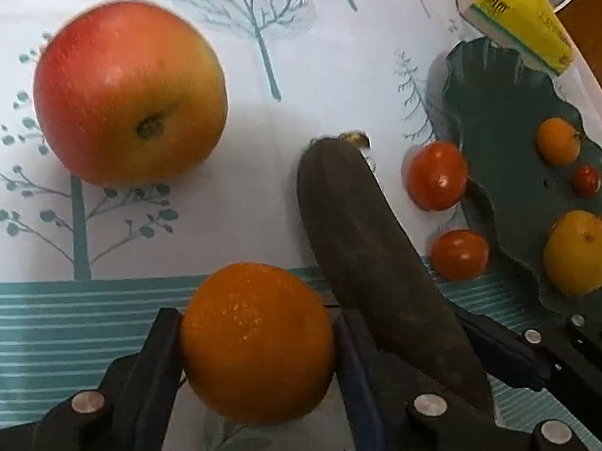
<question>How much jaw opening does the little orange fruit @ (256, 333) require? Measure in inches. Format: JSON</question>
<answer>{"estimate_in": 1.6}</answer>
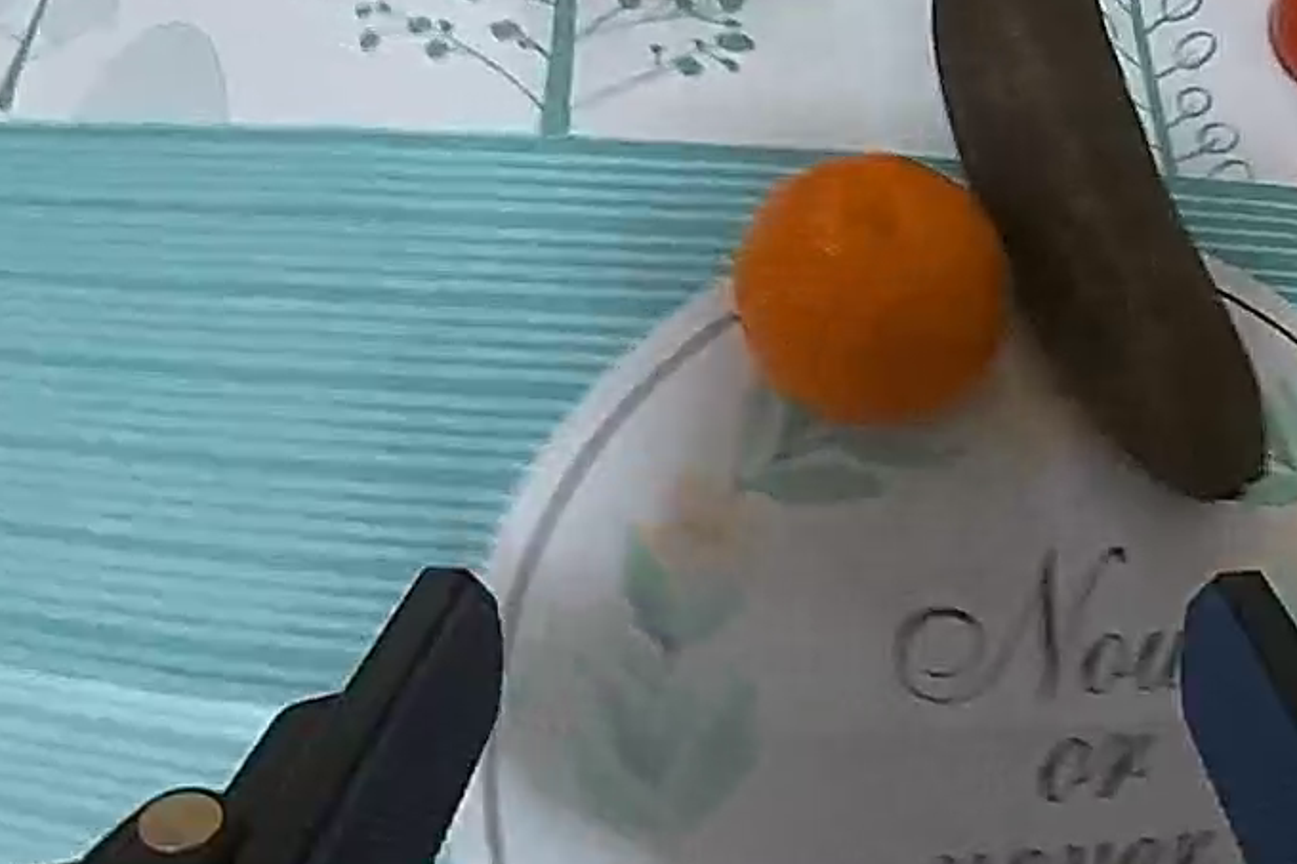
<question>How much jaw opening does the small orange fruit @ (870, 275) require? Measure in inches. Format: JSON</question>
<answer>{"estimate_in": 1.8}</answer>
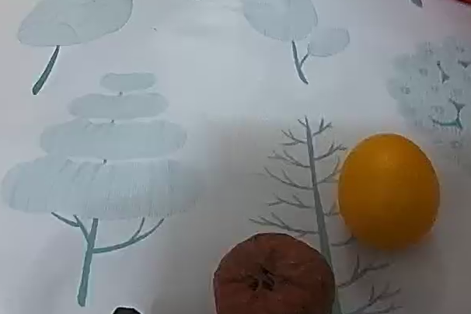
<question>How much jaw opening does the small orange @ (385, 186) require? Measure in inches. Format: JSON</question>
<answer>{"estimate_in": 1.2}</answer>
